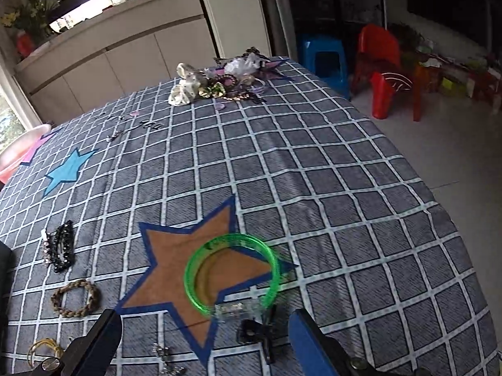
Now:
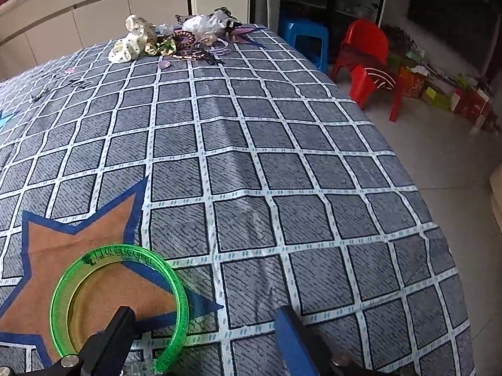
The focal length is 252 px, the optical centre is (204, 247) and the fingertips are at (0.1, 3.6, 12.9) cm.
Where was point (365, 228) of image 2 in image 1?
[382, 212]
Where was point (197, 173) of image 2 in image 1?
[267, 188]
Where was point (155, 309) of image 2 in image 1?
[256, 272]
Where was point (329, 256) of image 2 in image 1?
[360, 231]
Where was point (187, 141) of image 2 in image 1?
[256, 167]
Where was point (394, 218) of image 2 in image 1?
[403, 202]
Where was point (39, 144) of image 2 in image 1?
[134, 174]
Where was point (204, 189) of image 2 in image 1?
[274, 198]
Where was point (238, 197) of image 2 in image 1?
[297, 201]
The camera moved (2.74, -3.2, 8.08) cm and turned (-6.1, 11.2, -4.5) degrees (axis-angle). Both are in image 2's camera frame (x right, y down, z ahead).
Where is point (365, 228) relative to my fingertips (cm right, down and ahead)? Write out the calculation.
In image 1: (382, 212)
Lens distortion: too large to triangulate
Estimated depth ≈ 14.4 cm
Right of the camera ≈ 10.8 cm
Down from the camera ≈ -1.2 cm
Offset = (right, down, depth) - fingertips = (10.8, -1.2, 14.4) - (0.1, 3.6, 12.9) = (10.7, -4.8, 1.5) cm
Between the fingers? no
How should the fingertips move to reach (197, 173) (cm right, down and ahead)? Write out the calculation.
In image 1: (267, 188)
Lens distortion: too large to triangulate
Estimated depth ≈ 16.9 cm
Right of the camera = (x - centre x) * depth / focal length = (197 - 204) * 16.9 / 252 = -0.5 cm
Down from the camera = (y - centre y) * depth / focal length = (173 - 247) * 16.9 / 252 = -5.0 cm
Offset = (right, down, depth) - fingertips = (-0.5, -5.0, 16.9) - (0.1, 3.6, 12.9) = (-0.6, -8.6, 4.0) cm
Between the fingers? no
